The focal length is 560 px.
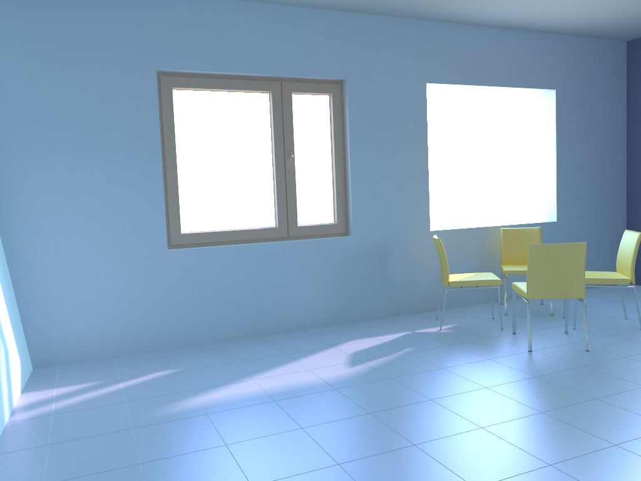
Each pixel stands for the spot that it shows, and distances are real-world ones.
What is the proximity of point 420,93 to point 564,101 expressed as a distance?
5.42 ft

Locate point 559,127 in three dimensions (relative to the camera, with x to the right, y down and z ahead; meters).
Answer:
(2.32, -1.09, 5.37)

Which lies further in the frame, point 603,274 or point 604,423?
point 603,274

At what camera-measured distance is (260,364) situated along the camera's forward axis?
355cm

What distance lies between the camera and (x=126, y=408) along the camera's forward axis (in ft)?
9.42

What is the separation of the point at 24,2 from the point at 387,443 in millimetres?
3407

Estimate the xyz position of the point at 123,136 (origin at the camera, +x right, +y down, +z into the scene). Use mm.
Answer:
(-1345, -708, 3793)

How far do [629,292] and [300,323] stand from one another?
10.8 ft

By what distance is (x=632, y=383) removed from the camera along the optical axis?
2928 mm

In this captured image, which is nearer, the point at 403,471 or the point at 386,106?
the point at 403,471

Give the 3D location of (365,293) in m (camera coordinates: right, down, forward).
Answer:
(0.37, 0.44, 4.62)

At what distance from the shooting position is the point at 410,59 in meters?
4.66

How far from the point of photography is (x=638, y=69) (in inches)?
219

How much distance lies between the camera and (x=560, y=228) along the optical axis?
17.9ft

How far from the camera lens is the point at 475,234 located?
5037 millimetres

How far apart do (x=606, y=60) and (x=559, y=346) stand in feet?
11.1

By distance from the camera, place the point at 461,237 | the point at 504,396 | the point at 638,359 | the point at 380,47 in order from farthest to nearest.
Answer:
the point at 461,237
the point at 380,47
the point at 638,359
the point at 504,396

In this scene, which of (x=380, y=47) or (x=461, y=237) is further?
(x=461, y=237)

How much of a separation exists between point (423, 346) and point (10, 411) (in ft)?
8.16

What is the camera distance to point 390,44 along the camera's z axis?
4579 mm

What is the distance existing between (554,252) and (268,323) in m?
2.11

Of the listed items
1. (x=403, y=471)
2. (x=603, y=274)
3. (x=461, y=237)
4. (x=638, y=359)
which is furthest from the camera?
(x=461, y=237)

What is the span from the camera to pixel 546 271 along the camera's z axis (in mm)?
3545
